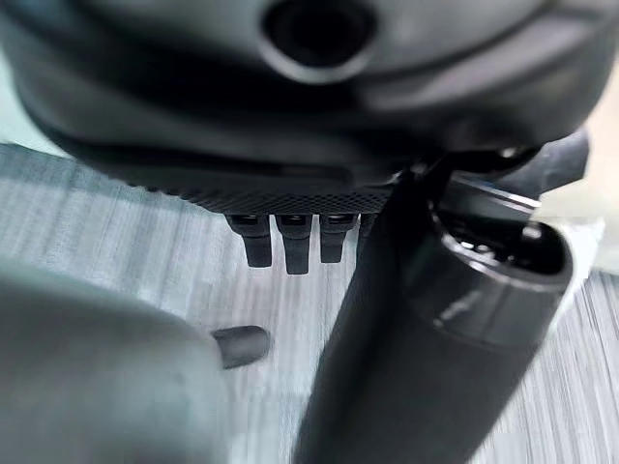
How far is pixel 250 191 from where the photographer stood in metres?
0.07

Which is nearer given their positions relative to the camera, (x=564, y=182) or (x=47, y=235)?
(x=564, y=182)

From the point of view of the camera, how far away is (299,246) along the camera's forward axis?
154 millimetres

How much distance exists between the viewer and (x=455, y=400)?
0.07 metres

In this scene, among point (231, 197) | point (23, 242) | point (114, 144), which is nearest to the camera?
point (114, 144)

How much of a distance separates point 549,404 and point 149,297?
0.92m

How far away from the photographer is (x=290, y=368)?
0.59m

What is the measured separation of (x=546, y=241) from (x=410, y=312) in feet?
0.11

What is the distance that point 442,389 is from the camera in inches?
2.67

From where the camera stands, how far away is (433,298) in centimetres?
6.2

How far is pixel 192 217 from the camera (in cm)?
58.1

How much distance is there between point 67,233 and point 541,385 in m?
1.05

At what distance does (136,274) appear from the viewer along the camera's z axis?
53.5 centimetres

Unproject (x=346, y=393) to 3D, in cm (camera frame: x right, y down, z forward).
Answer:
(0.6, 4.1, 8.0)

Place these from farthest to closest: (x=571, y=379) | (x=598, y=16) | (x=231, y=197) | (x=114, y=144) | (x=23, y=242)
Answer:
(x=571, y=379), (x=23, y=242), (x=231, y=197), (x=114, y=144), (x=598, y=16)

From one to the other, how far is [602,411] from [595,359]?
0.14m

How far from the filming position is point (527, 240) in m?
0.06

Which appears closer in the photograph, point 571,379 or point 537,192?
point 537,192

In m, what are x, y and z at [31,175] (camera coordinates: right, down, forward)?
(-0.520, -0.121, 0.516)

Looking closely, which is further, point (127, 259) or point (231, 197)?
point (127, 259)

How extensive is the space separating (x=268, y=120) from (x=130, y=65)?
2.5 centimetres

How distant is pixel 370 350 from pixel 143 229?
596 mm

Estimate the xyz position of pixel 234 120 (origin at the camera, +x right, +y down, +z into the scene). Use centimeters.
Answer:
(-1.7, -2.4, 5.7)
